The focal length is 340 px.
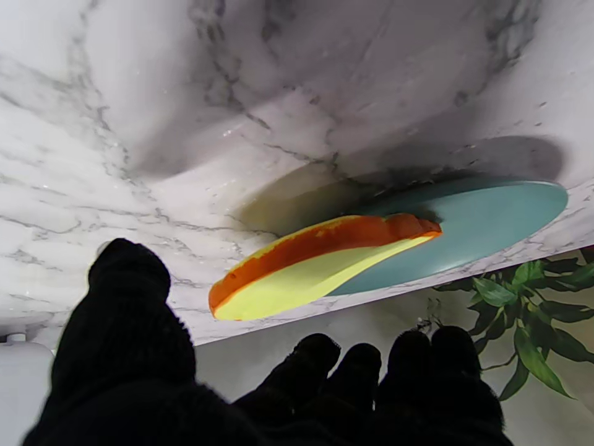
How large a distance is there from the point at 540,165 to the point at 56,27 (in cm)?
21.6

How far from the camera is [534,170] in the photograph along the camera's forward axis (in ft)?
0.61

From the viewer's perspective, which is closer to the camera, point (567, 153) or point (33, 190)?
point (33, 190)

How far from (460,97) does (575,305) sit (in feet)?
2.31

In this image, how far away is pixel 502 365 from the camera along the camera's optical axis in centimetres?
59.0

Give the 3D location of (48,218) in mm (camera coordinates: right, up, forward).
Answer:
(-98, 2, 136)

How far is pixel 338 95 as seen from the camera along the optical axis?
106mm

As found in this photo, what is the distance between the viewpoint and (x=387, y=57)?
0.10 m

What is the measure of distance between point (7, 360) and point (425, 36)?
332 millimetres

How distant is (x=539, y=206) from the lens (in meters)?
0.18

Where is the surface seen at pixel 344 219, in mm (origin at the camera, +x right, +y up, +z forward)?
(18, 1, 129)

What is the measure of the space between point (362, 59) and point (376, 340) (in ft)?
2.06

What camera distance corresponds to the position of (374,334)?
2.137 feet

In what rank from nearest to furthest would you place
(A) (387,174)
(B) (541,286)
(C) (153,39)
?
(C) (153,39) < (A) (387,174) < (B) (541,286)

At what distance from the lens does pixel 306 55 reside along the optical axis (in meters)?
0.09

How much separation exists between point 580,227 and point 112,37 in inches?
17.00

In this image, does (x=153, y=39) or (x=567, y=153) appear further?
(x=567, y=153)

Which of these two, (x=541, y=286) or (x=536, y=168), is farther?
(x=541, y=286)

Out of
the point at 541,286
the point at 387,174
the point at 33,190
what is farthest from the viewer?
the point at 541,286

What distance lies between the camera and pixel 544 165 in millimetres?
184

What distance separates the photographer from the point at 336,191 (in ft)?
0.54

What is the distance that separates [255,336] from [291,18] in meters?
0.73

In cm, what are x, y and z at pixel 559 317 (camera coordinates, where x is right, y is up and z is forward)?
(49.4, -17.7, 60.7)
